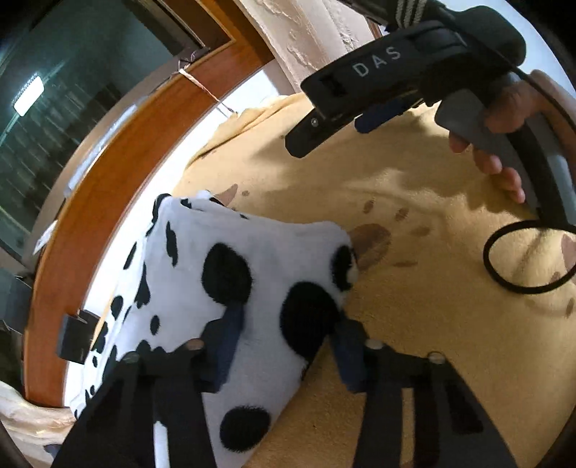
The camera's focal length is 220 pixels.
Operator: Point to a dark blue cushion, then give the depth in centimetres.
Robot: dark blue cushion not found
Operator: Can you see the cow-spotted garment? (Y/N)
Robot: Y
